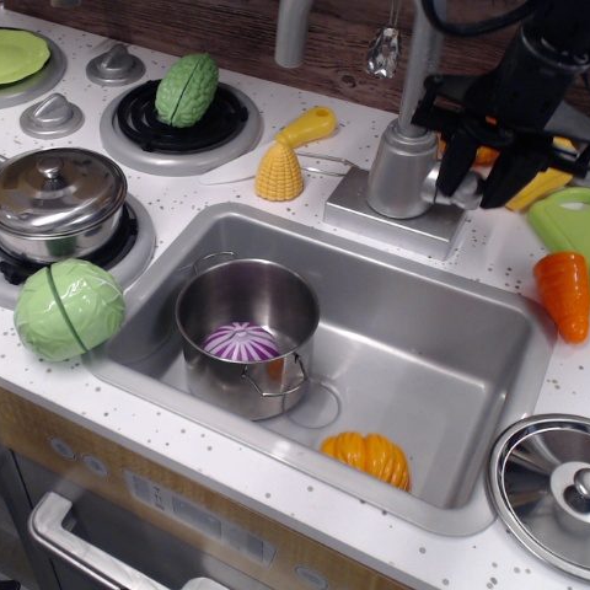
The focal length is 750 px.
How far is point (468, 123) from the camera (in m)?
0.41
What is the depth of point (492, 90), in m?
0.41
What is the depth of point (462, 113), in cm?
41.7
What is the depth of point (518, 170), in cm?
42.0
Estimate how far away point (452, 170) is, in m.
0.43
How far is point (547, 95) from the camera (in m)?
0.38
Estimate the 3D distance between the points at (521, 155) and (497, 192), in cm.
3.3
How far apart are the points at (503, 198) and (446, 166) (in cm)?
4.0
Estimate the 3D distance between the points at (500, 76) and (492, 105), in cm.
1.7
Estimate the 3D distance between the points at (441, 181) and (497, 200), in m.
0.04
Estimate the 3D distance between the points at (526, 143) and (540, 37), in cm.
7.0
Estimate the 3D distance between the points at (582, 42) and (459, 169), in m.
0.10
